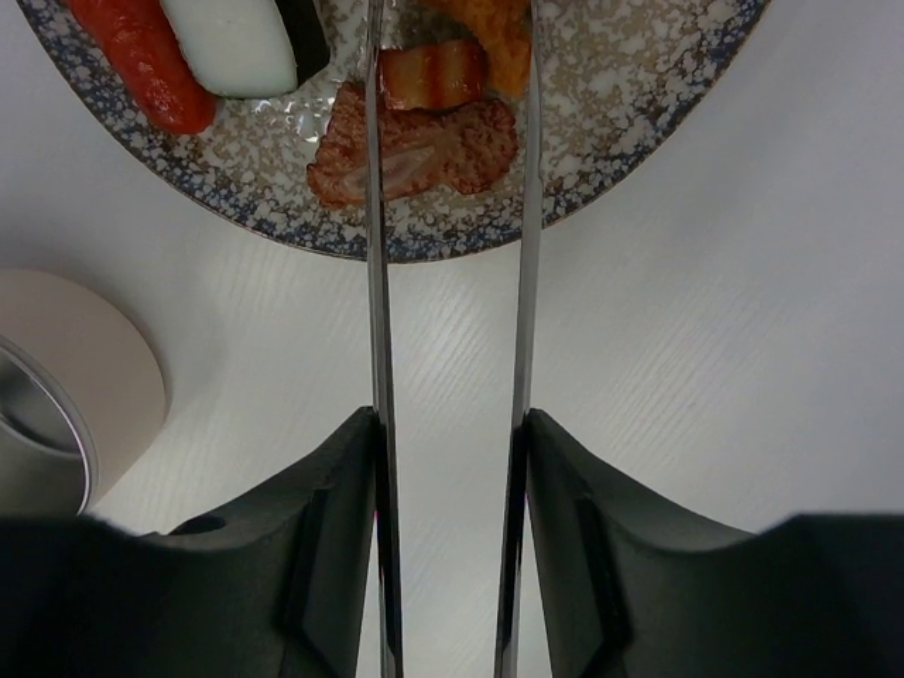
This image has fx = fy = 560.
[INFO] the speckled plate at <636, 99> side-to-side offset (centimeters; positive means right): 6.6
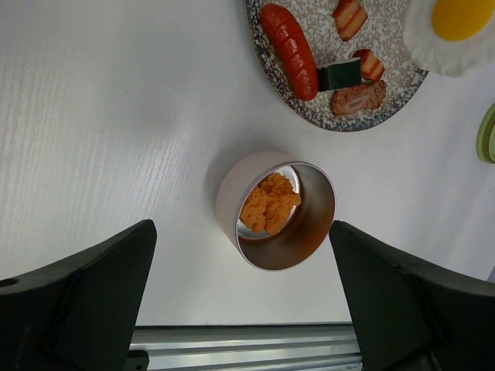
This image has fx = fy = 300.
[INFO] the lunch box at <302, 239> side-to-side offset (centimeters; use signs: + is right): 6.2
